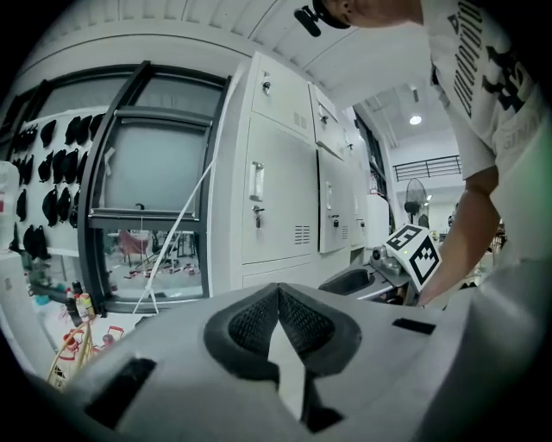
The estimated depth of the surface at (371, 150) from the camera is 354.8 cm.
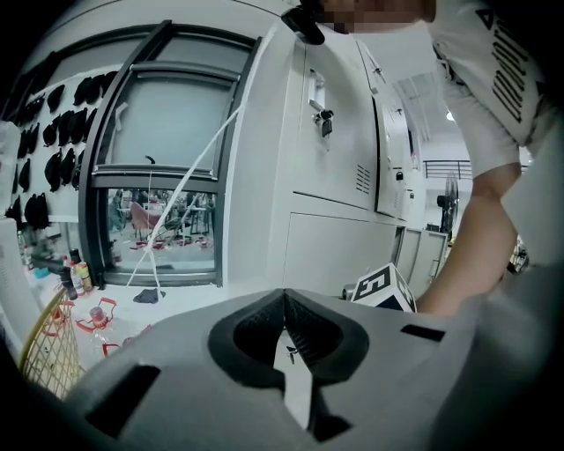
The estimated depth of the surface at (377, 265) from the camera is 42.6 cm.
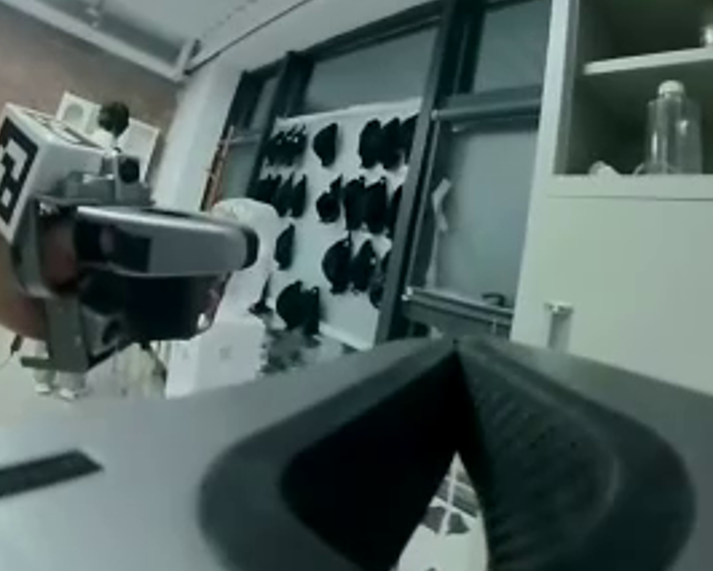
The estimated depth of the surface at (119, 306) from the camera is 27.6 cm.
